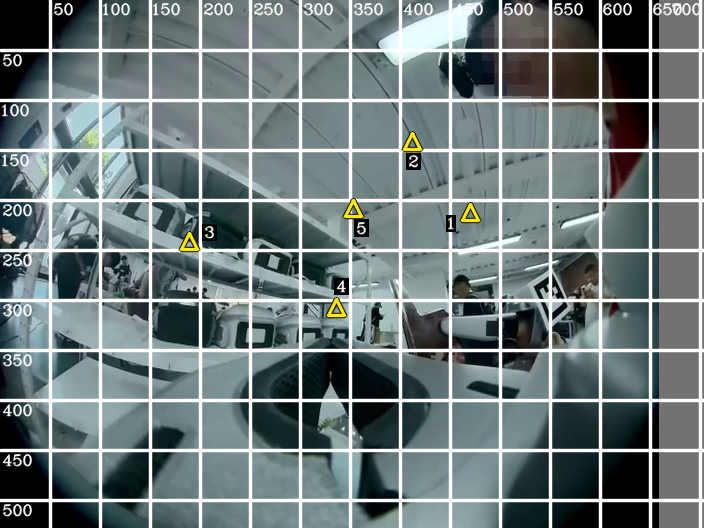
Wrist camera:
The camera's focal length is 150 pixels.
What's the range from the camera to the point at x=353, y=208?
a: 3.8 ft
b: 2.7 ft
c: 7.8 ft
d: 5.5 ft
c
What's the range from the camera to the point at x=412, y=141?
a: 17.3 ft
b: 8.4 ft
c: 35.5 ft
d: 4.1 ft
d
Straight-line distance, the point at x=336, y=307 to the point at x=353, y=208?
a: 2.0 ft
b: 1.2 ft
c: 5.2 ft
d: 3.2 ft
c
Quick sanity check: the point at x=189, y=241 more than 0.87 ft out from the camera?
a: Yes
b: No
a
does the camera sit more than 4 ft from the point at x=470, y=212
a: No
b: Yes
b
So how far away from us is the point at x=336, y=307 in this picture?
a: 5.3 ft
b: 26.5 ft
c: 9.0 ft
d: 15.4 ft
a
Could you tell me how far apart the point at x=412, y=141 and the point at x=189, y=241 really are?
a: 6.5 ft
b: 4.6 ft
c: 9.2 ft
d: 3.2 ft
a
